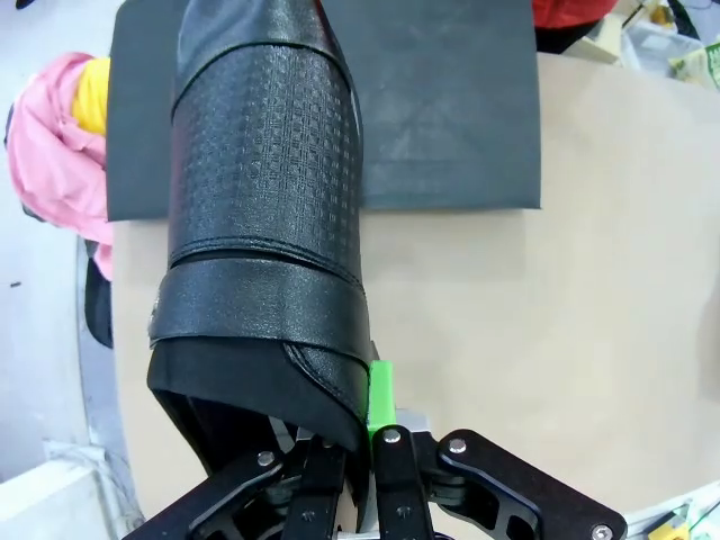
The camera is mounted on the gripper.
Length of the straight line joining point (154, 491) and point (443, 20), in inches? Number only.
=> 24.0
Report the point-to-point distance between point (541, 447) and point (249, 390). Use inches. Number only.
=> 16.4
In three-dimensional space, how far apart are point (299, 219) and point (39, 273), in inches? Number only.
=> 74.1
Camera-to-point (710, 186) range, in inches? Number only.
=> 16.0
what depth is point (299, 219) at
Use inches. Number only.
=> 4.2
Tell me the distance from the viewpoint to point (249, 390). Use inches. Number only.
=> 3.7
